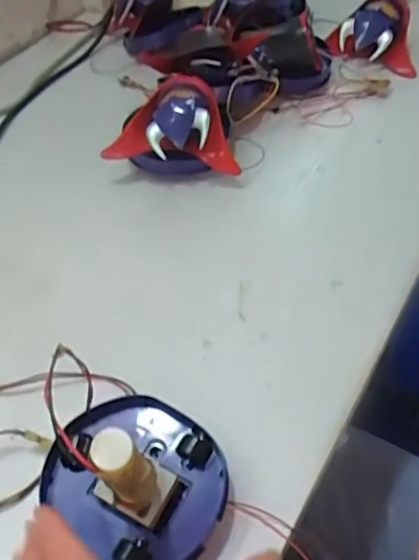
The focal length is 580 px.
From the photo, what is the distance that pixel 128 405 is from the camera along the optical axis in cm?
37.0

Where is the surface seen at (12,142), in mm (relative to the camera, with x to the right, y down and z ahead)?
(-211, -147, 615)

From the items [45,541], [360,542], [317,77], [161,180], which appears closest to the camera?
[45,541]

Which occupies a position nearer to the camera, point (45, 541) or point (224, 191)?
point (45, 541)

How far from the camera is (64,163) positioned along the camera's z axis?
0.60 m

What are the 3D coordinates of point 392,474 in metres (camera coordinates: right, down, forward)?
(0.166, 0.176, 0.523)

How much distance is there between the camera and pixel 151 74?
62.8cm

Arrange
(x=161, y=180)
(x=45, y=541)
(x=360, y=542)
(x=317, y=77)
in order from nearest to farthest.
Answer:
(x=45, y=541) → (x=360, y=542) → (x=161, y=180) → (x=317, y=77)

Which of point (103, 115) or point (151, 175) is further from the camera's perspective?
point (103, 115)

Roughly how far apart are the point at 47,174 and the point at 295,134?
10.19 inches

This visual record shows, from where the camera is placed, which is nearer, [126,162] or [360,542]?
[360,542]

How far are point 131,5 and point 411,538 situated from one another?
666mm

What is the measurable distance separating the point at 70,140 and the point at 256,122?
0.20 metres

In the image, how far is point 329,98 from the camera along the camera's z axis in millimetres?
663

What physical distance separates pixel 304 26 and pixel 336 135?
0.442 ft

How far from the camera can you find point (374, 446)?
0.56 m

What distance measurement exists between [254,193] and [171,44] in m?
0.26

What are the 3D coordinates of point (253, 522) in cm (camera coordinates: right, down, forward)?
(2.7, 14.8, 35.0)

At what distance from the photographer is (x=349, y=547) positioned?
0.52m

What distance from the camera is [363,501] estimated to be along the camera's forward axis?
0.52 metres

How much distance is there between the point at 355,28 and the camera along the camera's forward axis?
0.71 metres

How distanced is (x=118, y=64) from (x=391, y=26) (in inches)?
13.20

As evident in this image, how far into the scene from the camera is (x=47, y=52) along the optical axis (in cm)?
79.2
